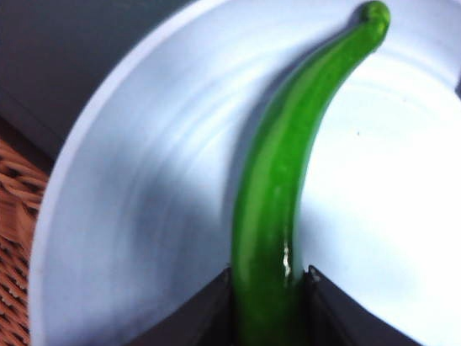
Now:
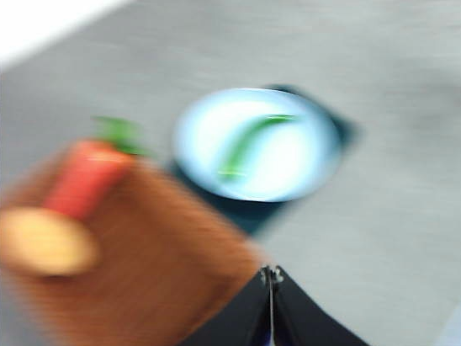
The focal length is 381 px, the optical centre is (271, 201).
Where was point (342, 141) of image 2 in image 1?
out of view
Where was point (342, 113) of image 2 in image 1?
out of view
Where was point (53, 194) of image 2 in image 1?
out of view
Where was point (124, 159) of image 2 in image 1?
out of view
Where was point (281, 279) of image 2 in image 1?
on the gripper
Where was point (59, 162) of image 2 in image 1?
out of view
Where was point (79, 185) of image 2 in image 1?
out of view
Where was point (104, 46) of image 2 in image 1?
out of view
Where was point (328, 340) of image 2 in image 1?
on the gripper
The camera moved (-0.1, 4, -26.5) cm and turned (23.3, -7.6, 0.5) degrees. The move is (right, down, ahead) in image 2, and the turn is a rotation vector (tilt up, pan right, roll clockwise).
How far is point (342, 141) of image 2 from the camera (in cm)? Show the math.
Same point in image 1: out of view, so can't triangulate
Estimated depth ≈ 57.5 cm
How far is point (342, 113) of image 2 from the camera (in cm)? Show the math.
Same point in image 1: out of view, so can't triangulate
Estimated depth ≈ 60.6 cm
